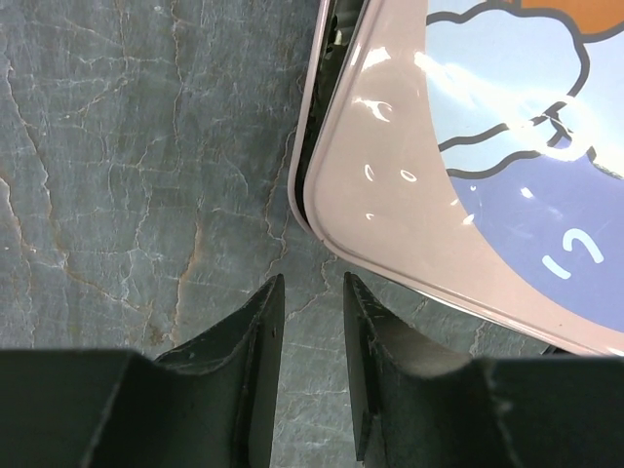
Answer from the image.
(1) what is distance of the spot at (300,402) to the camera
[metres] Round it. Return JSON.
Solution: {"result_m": 0.21}
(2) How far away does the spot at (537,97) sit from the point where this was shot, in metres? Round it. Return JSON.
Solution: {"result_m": 0.09}
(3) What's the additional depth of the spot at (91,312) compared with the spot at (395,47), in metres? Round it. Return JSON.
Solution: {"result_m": 0.12}
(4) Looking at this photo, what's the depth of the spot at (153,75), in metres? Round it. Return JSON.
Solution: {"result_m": 0.16}
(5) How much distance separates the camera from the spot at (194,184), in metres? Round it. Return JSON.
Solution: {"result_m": 0.18}
